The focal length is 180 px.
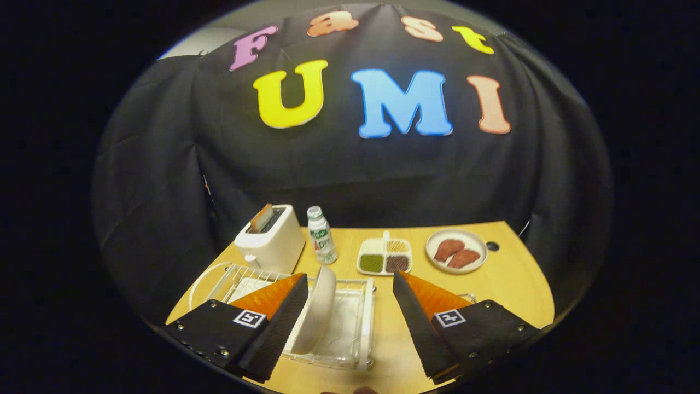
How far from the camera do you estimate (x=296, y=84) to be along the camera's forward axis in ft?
1.56

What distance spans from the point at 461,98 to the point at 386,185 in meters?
0.49

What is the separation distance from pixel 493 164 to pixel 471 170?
0.12m

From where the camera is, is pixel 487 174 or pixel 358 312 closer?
pixel 358 312

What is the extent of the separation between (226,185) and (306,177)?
423mm

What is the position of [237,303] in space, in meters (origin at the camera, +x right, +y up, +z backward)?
(-0.073, -0.070, -0.075)

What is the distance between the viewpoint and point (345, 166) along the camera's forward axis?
0.62 metres

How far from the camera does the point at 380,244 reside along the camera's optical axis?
1.779 feet

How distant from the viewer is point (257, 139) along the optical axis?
0.58 meters

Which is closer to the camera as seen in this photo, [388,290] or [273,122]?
[388,290]

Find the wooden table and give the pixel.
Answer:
(508,284)

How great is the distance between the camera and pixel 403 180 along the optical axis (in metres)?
0.62

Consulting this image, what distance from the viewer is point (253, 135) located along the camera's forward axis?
0.57m

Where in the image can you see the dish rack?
(358, 328)

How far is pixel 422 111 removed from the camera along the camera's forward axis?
1.636 feet

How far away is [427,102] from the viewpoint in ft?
1.57

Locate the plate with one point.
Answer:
(316, 309)

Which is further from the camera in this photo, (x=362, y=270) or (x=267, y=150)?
(x=267, y=150)

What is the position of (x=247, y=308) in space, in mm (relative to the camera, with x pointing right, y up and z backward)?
(-63, -70, -72)

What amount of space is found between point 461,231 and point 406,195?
252 mm
